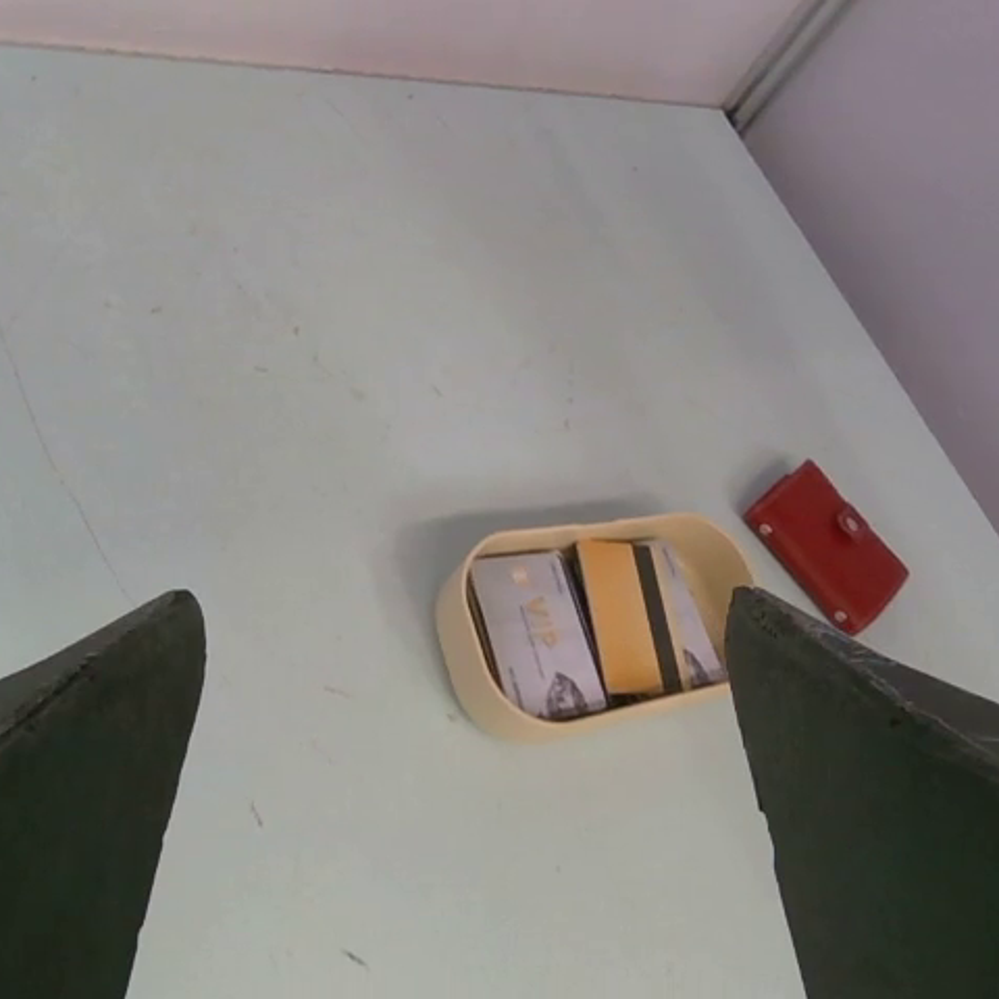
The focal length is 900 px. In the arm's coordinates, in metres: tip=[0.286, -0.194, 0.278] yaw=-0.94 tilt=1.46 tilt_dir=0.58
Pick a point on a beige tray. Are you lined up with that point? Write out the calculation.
Beige tray: at (716, 567)
Going straight down, the gripper lands at: (190, 882)
Offset right in the picture ≈ 0.267 m
Offset up in the picture ≈ 0.186 m
Picture right, in the arm's axes = (cos(yaw), sin(yaw)) = (cos(-0.94), sin(-0.94)) = (0.590, -0.808)
Picture up, in the arm's axes = (-sin(yaw), cos(yaw)) = (0.808, 0.590)
Move = offset right × picture right + offset up × picture up = 0.267 × (0.590, -0.808) + 0.186 × (0.808, 0.590) = (0.308, -0.106) m
Target = tip + move = (0.286, -0.194) + (0.308, -0.106) = (0.594, -0.300) m
Length of the move = √(0.308² + (-0.106)²) = 0.326 m
Lined up (within 0.02 m)? 0.326 ≥ 0.02, so no
